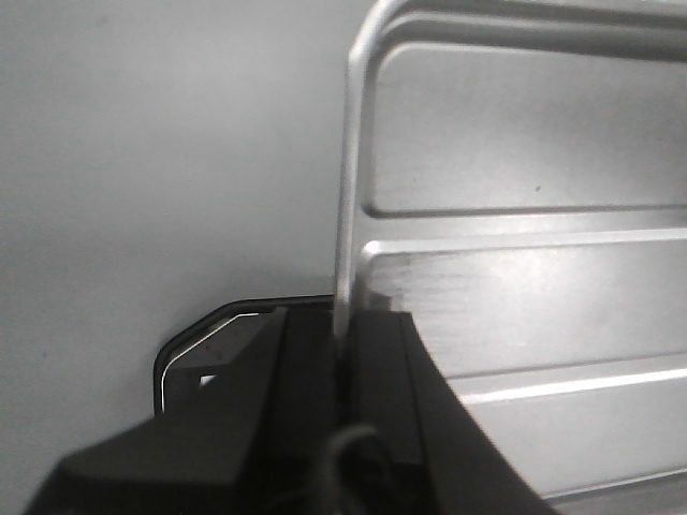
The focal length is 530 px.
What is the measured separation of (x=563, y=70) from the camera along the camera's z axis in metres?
0.158

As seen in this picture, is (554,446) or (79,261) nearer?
(554,446)

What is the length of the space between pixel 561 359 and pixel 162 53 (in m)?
0.917

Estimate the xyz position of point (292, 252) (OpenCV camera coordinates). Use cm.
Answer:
(-7.5, 3.7, 101.9)

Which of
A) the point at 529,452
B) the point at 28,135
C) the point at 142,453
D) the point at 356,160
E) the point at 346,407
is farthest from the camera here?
the point at 28,135

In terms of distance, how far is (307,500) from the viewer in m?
0.082

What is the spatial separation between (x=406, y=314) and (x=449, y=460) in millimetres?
48

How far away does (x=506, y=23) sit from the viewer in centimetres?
14.4

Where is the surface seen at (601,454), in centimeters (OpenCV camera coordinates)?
(10.1, 8.3, 20.0)

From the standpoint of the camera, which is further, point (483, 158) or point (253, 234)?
point (253, 234)

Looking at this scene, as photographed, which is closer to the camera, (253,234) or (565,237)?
(565,237)

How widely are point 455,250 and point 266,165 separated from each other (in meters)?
0.858

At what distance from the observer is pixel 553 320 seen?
0.178 meters

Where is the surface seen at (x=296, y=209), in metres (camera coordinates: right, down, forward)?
(-0.067, -0.046, 1.017)

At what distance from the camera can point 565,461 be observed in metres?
0.198

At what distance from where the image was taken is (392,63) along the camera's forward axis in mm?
144

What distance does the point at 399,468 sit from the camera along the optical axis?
76 mm

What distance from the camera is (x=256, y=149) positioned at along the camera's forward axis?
985mm

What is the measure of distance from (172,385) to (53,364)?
0.311 meters

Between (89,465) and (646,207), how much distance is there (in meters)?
0.180

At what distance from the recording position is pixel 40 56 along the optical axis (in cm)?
90.6

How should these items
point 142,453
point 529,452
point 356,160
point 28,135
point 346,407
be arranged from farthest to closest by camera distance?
1. point 28,135
2. point 529,452
3. point 356,160
4. point 346,407
5. point 142,453
